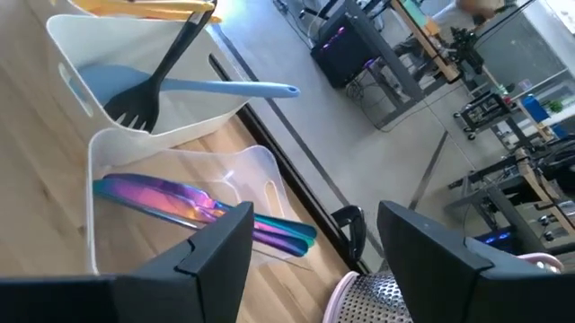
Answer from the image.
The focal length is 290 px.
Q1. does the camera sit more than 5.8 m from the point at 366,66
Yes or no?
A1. No.

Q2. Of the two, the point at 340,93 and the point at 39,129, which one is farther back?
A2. The point at 340,93 lies farther out.

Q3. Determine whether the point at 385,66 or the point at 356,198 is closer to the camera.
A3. Should be the point at 356,198.

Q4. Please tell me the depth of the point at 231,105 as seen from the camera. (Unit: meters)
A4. Close to 0.4 m.

